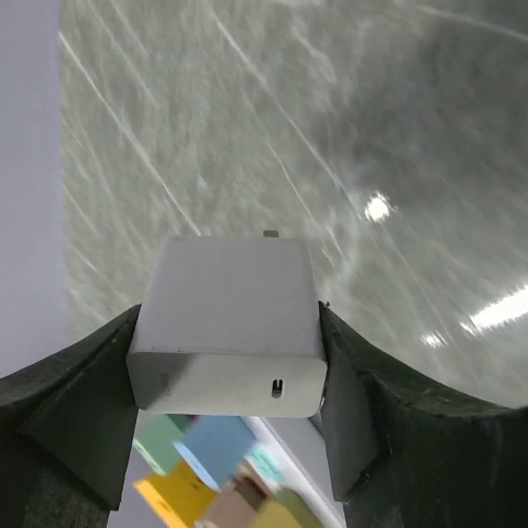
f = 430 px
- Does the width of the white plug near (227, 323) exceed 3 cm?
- Yes.
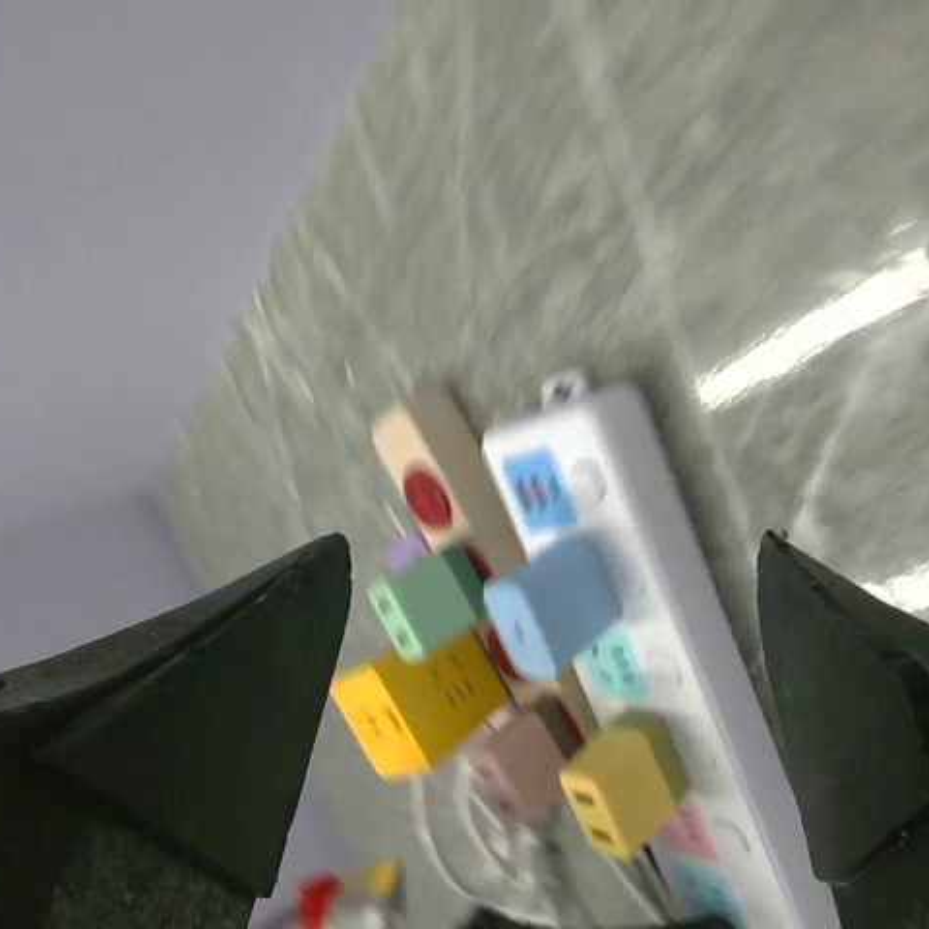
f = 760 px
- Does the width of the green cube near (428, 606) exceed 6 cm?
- No.
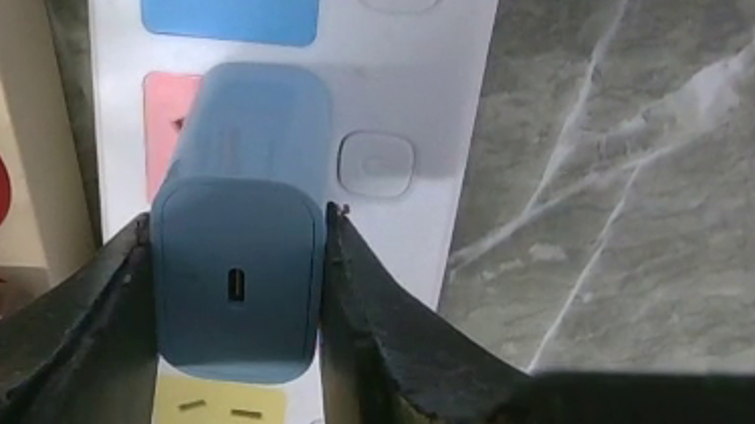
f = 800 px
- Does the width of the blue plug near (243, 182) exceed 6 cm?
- No.
